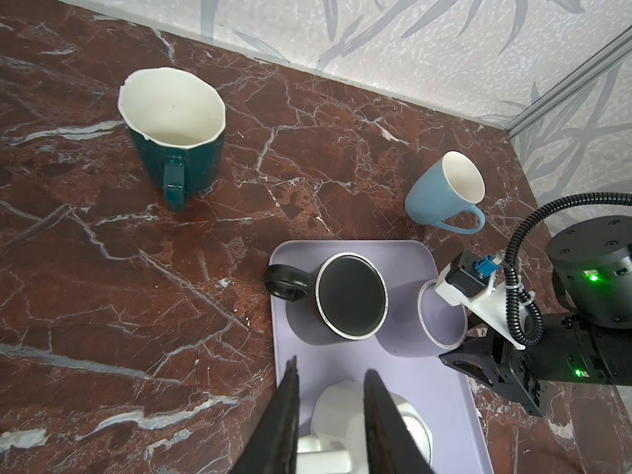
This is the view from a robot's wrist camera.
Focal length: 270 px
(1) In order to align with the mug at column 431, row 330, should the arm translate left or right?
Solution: Right
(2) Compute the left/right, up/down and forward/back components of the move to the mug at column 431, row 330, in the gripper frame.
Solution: 11.6 cm right, 14.9 cm down, 16.9 cm forward
